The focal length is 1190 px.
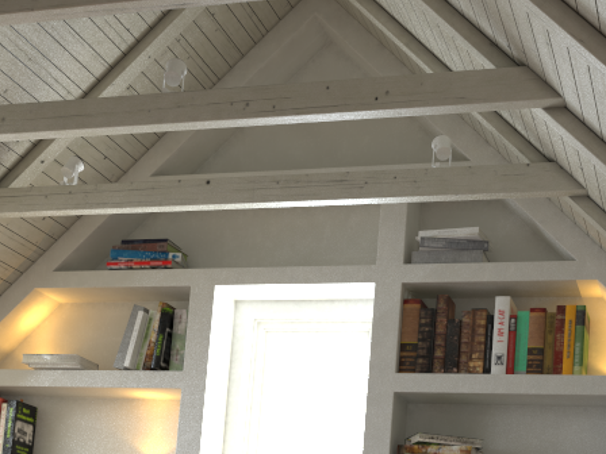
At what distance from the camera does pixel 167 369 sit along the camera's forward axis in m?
4.37

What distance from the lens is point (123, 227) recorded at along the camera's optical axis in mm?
4715

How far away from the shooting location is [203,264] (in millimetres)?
4634

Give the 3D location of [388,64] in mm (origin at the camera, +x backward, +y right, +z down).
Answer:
(-4424, 303, -559)

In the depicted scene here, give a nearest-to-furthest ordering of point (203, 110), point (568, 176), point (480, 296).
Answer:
1. point (203, 110)
2. point (568, 176)
3. point (480, 296)

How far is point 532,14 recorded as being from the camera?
2.49 metres

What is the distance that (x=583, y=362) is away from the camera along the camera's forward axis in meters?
3.91

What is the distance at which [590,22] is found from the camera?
2.38 m

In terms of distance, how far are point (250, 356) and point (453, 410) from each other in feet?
2.75

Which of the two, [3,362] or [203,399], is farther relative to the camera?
[3,362]

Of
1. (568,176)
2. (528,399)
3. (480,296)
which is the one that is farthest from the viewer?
(480,296)

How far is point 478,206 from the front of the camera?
4357mm

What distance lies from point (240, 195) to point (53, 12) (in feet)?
3.90

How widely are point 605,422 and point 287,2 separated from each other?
6.23 ft

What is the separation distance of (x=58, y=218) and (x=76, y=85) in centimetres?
62

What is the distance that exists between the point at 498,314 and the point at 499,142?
0.56m

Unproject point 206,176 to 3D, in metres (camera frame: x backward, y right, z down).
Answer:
(-4.52, -0.36, -0.18)

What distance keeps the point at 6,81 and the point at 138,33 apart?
0.50m

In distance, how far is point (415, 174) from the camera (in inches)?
144

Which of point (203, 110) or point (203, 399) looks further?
point (203, 399)

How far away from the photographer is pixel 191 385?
4264 millimetres

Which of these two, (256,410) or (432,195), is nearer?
(432,195)

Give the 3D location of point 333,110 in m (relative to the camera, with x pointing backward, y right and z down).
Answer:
(-3.13, 0.08, -0.29)
